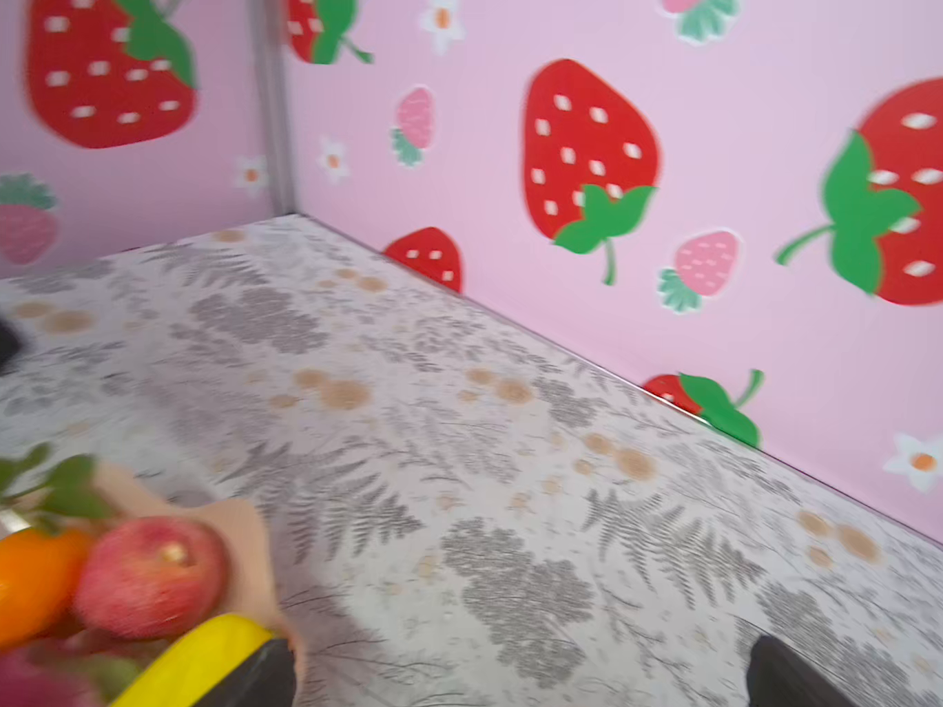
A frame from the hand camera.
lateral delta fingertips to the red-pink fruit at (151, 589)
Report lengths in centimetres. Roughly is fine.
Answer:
17 to the left
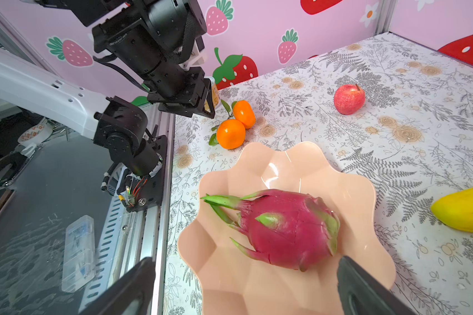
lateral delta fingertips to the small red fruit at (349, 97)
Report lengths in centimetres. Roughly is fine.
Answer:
21 to the right
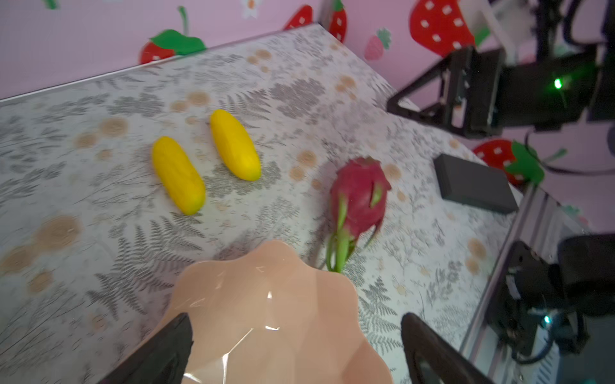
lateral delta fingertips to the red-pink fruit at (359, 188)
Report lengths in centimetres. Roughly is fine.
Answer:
9 to the right
